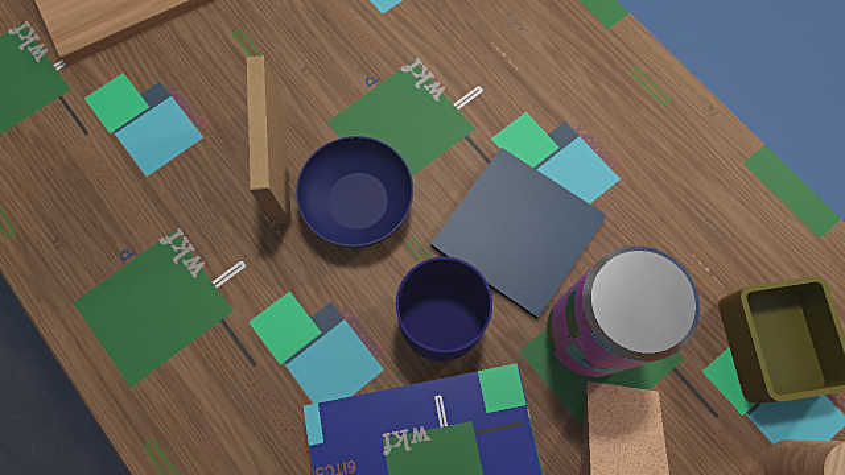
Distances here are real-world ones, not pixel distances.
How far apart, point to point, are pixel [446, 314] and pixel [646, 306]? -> 15.7 centimeters
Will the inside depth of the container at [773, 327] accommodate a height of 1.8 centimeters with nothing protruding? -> yes
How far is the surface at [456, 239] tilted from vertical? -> 90°
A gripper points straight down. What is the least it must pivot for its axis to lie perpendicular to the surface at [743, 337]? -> 90°
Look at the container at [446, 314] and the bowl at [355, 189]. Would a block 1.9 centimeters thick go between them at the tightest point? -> yes
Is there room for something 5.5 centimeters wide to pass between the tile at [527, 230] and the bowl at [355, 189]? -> no
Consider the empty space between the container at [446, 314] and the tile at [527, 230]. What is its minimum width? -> 0.8 centimeters
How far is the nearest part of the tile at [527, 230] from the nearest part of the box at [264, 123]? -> 10.8 centimeters
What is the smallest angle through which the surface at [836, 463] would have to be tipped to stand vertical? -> 90°
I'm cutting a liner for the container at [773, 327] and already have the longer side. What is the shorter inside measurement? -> 5.5 centimeters
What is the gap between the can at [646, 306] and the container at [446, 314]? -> 4.5 centimeters
